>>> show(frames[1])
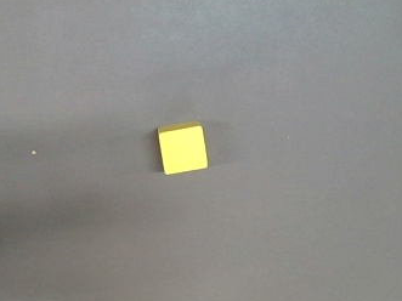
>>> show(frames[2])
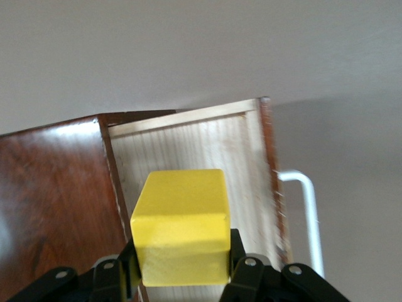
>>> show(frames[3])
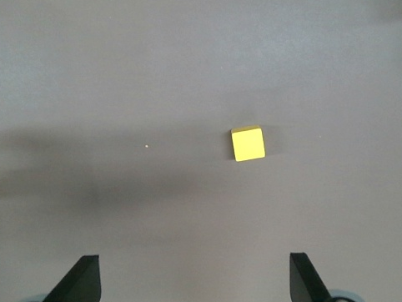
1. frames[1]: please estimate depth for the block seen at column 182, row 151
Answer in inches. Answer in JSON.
{"estimate_in": 21.1}
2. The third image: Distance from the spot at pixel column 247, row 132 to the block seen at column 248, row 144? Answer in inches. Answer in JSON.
{"estimate_in": 0.8}
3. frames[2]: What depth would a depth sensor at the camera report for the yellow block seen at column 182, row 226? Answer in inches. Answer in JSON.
{"estimate_in": 4.9}
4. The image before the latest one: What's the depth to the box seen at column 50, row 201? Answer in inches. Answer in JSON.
{"estimate_in": 8.6}
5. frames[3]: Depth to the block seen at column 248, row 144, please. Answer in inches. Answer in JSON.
{"estimate_in": 21.1}
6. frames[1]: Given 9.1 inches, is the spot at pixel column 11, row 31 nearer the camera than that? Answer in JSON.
{"estimate": false}
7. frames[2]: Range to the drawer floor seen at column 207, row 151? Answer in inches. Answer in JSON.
{"estimate_in": 9.5}
